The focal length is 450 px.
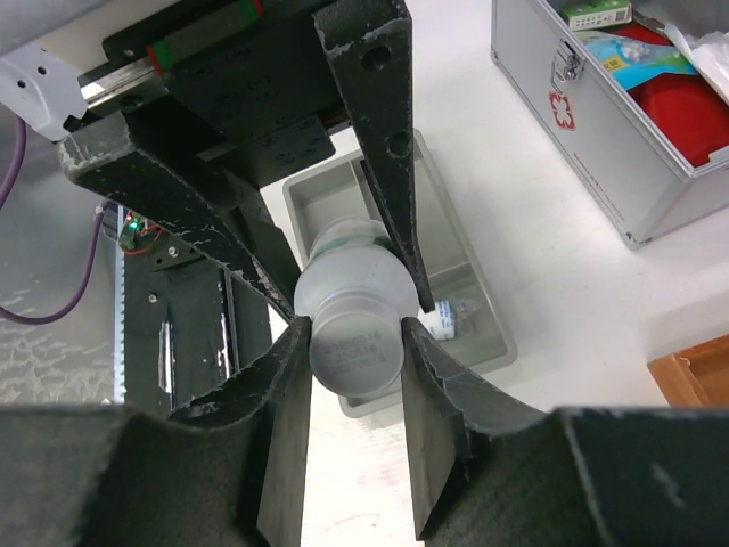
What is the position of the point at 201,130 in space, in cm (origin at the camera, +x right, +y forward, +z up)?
(-5.2, 14.1, 4.6)

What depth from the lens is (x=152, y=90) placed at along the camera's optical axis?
11.5 centimetres

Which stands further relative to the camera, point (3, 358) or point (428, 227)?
point (3, 358)

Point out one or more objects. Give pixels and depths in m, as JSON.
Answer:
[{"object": "red pouch", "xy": [685, 108], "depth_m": 0.320}, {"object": "pale cap", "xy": [355, 351], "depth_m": 0.127}]

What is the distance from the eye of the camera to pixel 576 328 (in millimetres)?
356

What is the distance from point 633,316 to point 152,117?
362 mm

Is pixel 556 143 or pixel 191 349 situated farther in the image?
pixel 191 349

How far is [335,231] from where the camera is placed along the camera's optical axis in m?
0.18

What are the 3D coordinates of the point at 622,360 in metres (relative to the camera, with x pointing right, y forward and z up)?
(0.199, 0.341, -0.066)

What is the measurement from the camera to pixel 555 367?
0.35 metres

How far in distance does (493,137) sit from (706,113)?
167mm

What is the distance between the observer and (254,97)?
0.413ft

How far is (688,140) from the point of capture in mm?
314

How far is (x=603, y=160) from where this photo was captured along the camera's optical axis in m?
0.34

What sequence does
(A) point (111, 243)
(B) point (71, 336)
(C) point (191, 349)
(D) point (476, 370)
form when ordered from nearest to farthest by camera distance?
(D) point (476, 370) < (C) point (191, 349) < (B) point (71, 336) < (A) point (111, 243)

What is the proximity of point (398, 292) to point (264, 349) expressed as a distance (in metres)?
0.05

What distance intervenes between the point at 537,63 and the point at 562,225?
13.8cm

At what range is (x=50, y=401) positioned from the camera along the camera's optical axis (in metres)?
0.45
